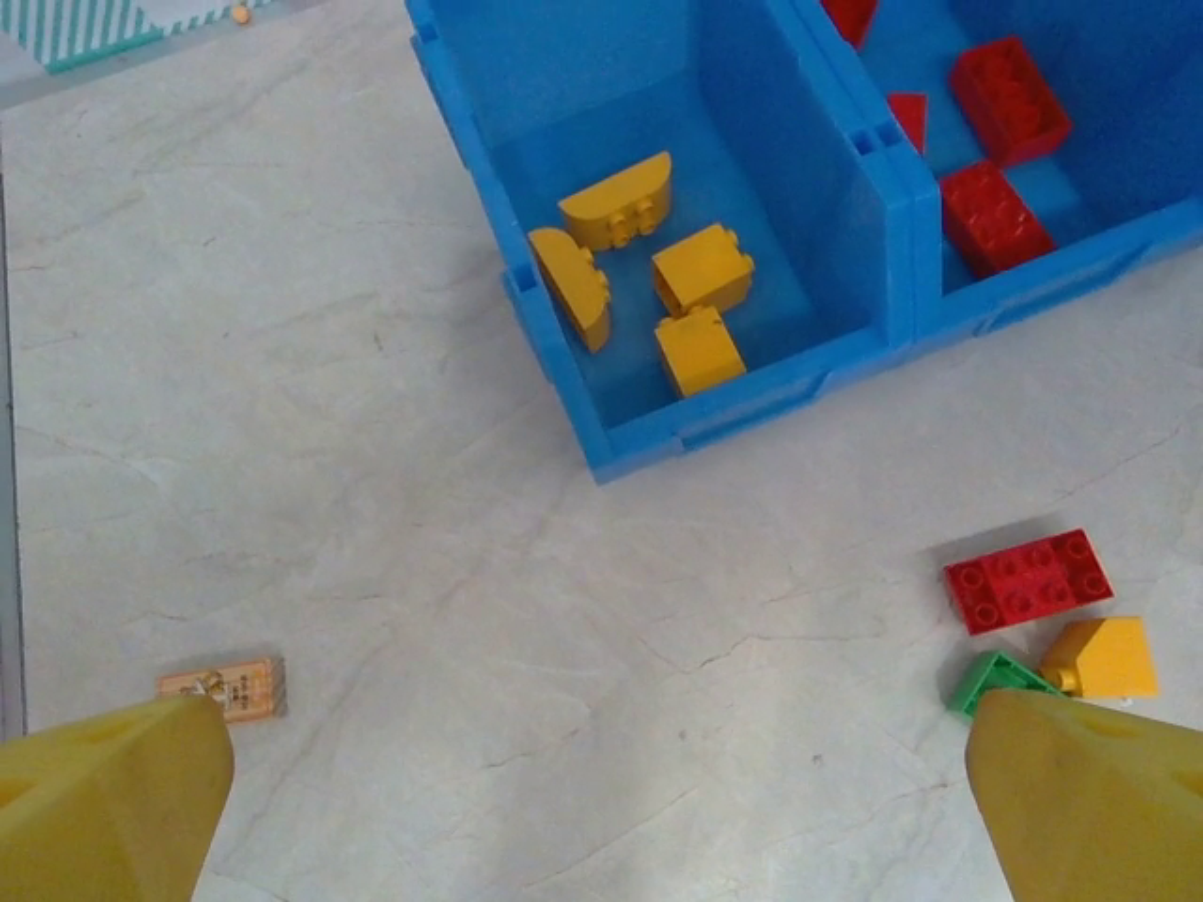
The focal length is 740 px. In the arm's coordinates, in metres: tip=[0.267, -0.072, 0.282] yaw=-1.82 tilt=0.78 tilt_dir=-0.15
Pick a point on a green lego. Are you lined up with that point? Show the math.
Green lego: pixel (997, 671)
Where the gripper would land, going straight down: (654, 709)
Gap right in the picture ~ 0.149 m
Gap up in the picture ~ 0.013 m
Picture right, in the arm's axes = (cos(yaw), sin(yaw)) = (cos(-1.82), sin(-1.82)) = (-0.247, -0.969)
Picture up, in the arm's axes = (-sin(yaw), cos(yaw)) = (0.969, -0.247)
Move = gap right * picture right + gap up * picture up = 0.149 * (-0.247, -0.969) + 0.013 * (0.969, -0.247) = (-0.024, -0.148) m
Goal = tip + move = (0.267, -0.072) + (-0.024, -0.148) = (0.243, -0.220) m
Distance to move = sqrt((-0.024)**2 + (-0.148)**2) = 0.150 m
Lined up (within 0.02 m)? 0.150 >= 0.02, so no
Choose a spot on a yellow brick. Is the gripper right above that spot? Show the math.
Yellow brick: pixel (700, 356)
Where the gripper would land, going straight down: (654, 709)
Gap right in the picture ~ 0.030 m
Gap up in the picture ~ 0.159 m
Picture right, in the arm's axes = (cos(yaw), sin(yaw)) = (cos(-1.82), sin(-1.82)) = (-0.247, -0.969)
Picture up, in the arm's axes = (-sin(yaw), cos(yaw)) = (0.969, -0.247)
Move = gap right * picture right + gap up * picture up = 0.030 * (-0.247, -0.969) + 0.159 * (0.969, -0.247) = (0.147, -0.068) m
Goal = tip + move = (0.267, -0.072) + (0.147, -0.068) = (0.414, -0.140) m
Distance to move = sqrt(0.147**2 + (-0.068)**2) = 0.162 m
Lined up (within 0.02 m)? 0.162 >= 0.02, so no
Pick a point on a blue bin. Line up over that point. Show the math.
Blue bin: pixel (557, 93)
Where the gripper would land, going straight down: (654, 709)
Gap right in the picture ~ -0.040 m
Gap up in the picture ~ 0.328 m
Picture right, in the arm's axes = (cos(yaw), sin(yaw)) = (cos(-1.82), sin(-1.82)) = (-0.247, -0.969)
Picture up, in the arm's axes = (-sin(yaw), cos(yaw)) = (0.969, -0.247)
Move = gap right * picture right + gap up * picture up = -0.040 * (-0.247, -0.969) + 0.328 * (0.969, -0.247) = (0.328, -0.042) m
Goal = tip + move = (0.267, -0.072) + (0.328, -0.042) = (0.595, -0.114) m
Distance to move = sqrt(0.328**2 + (-0.042)**2) = 0.331 m
Lined up to begin with (within 0.02 m)? 0.331 >= 0.02, so no
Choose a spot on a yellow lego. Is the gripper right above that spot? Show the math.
Yellow lego: pixel (628, 205)
Where the gripper would land, going straight down: (654, 709)
Gap right in the picture ~ -0.002 m
Gap up in the picture ~ 0.246 m
Picture right, in the arm's axes = (cos(yaw), sin(yaw)) = (cos(-1.82), sin(-1.82)) = (-0.247, -0.969)
Picture up, in the arm's axes = (-sin(yaw), cos(yaw)) = (0.969, -0.247)
Move = gap right * picture right + gap up * picture up = -0.002 * (-0.247, -0.969) + 0.246 * (0.969, -0.247) = (0.239, -0.059) m
Goal = tip + move = (0.267, -0.072) + (0.239, -0.059) = (0.506, -0.131) m
Distance to move = sqrt(0.239**2 + (-0.059)**2) = 0.246 m
Lined up (within 0.02 m)? 0.246 >= 0.02, so no
